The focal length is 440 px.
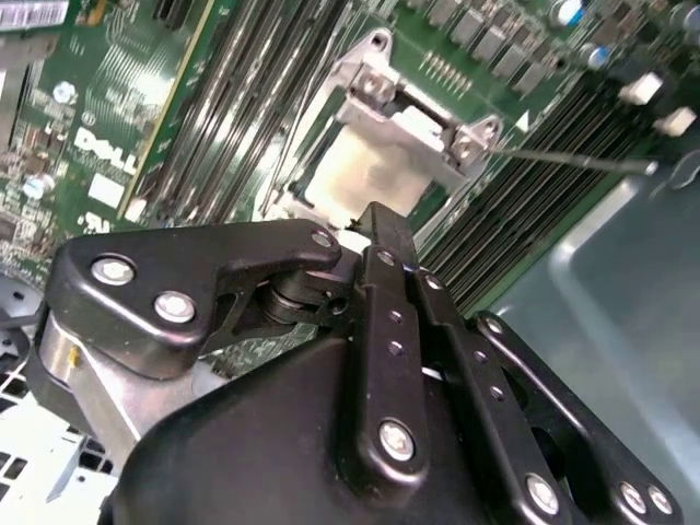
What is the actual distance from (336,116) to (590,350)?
13.3 cm

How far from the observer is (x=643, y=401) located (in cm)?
13.7

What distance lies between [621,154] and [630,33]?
4.6cm

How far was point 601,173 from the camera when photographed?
0.183 m

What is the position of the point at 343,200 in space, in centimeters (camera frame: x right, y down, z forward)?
(-0.2, -2.5, 18.5)

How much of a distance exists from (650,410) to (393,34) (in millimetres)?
153

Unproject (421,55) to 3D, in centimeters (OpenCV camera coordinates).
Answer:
(2.7, -7.7, 16.1)

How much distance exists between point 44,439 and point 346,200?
20.8 cm

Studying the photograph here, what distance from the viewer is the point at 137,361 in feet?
0.217

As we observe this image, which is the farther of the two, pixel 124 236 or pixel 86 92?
pixel 86 92

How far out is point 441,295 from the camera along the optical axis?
0.123 metres

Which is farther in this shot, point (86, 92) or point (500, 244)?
point (500, 244)

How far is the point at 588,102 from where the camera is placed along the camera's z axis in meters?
0.167

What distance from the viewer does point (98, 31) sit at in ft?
0.517

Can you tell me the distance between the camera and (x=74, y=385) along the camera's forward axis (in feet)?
0.236

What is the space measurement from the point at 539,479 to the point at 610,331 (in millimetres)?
115

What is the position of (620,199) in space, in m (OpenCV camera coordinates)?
(0.119, -0.027, 0.188)

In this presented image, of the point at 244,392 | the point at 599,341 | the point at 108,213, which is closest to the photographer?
the point at 244,392

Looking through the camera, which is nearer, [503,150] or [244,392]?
[244,392]

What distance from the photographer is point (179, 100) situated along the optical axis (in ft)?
0.487

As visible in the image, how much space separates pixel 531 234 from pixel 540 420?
115 mm

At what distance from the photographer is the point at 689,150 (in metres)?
0.166

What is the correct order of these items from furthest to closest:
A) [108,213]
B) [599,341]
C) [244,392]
[108,213]
[599,341]
[244,392]
